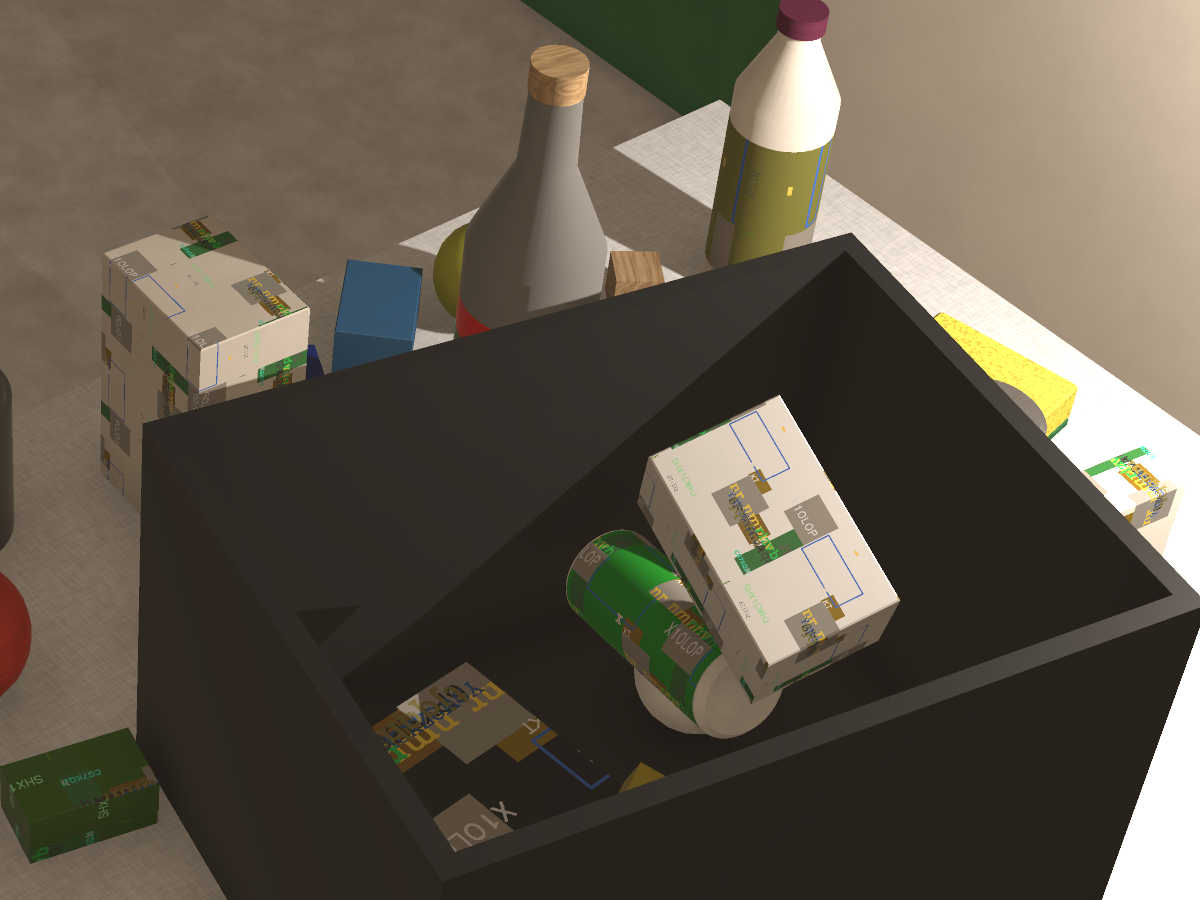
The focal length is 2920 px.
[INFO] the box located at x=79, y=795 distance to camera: 1.43m
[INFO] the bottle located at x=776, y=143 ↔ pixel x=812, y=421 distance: 0.23m
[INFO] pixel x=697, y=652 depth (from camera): 1.42m
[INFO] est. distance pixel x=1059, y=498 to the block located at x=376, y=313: 0.49m
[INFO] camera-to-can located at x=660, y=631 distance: 1.44m
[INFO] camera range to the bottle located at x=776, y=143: 1.75m
